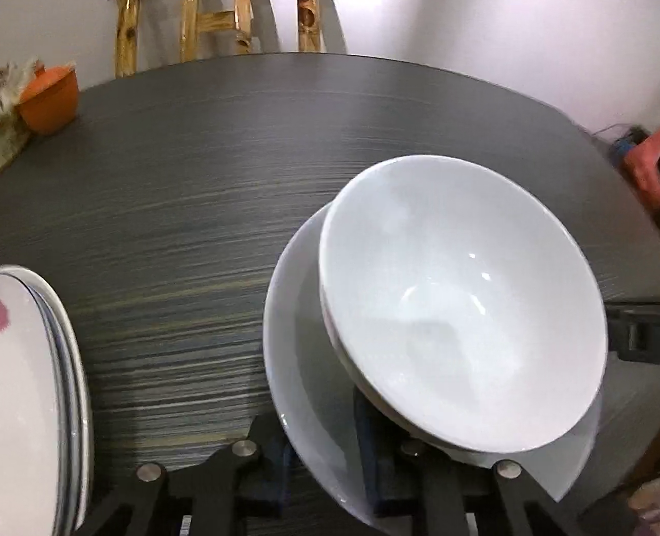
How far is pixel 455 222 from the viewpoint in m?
0.125

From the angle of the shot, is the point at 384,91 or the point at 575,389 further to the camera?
the point at 384,91

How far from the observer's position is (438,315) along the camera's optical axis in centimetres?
12.0

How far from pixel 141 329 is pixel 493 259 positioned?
0.171m

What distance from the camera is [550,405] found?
7.6cm

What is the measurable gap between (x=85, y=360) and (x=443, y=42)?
76.2cm

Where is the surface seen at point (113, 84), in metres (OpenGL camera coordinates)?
(-0.281, 0.255, -0.296)

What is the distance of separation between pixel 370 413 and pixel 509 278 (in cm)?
8.5

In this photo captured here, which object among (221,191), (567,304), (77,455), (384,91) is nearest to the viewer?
(77,455)

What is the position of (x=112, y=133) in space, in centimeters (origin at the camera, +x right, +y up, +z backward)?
(-20.3, 13.5, -23.0)

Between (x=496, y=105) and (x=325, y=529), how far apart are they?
538 millimetres

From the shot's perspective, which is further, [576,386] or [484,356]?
[484,356]

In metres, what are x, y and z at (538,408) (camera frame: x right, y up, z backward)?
(0.068, -0.043, -0.078)

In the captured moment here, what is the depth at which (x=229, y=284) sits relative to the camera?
0.161 meters

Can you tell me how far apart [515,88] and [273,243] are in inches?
32.15

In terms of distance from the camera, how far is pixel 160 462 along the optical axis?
0.348ft

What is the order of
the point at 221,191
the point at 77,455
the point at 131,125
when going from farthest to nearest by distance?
the point at 131,125, the point at 221,191, the point at 77,455

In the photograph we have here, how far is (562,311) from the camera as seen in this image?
4.02 inches

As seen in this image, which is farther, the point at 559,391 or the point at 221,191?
the point at 221,191

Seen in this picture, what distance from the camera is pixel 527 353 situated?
10.3 cm

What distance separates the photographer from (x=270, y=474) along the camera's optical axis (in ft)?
0.223

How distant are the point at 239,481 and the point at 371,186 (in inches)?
3.79

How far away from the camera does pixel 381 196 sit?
0.353ft
